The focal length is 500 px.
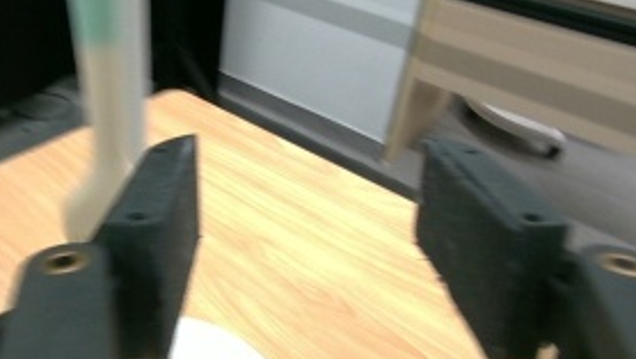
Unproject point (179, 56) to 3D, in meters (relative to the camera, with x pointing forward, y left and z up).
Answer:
(1.529, 0.443, 0.394)

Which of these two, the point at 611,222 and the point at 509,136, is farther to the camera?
the point at 509,136

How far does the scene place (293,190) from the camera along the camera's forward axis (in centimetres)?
58.7

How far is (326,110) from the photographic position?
1.790 metres

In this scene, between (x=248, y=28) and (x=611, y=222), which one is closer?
(x=611, y=222)

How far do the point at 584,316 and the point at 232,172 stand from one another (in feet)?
1.788

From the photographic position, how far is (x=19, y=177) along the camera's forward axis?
0.529m

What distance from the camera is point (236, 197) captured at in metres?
0.560

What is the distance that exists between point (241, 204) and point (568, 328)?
1.617 ft

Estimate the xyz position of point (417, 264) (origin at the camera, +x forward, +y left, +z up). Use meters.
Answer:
(0.523, -0.098, -0.084)

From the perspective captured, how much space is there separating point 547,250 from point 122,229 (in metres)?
0.061

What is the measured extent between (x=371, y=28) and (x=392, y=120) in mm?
306

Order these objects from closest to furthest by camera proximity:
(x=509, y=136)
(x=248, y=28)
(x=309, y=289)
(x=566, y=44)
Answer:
(x=309, y=289), (x=566, y=44), (x=248, y=28), (x=509, y=136)

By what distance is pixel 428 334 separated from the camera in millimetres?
456

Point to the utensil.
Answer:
[101, 40]

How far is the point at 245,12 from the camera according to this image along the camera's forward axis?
5.820ft

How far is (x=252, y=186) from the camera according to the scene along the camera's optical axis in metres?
0.582

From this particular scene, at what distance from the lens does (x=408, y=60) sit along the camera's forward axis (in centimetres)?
152.8
